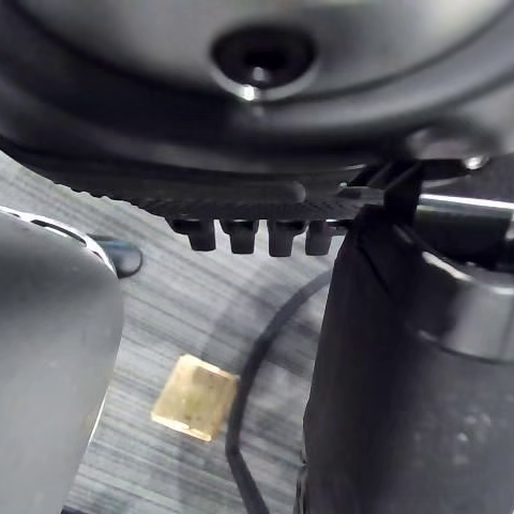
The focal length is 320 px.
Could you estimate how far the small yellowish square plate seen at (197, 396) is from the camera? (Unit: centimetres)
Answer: 59.5 centimetres.
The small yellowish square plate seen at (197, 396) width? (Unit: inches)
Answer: 5.1 inches or so.
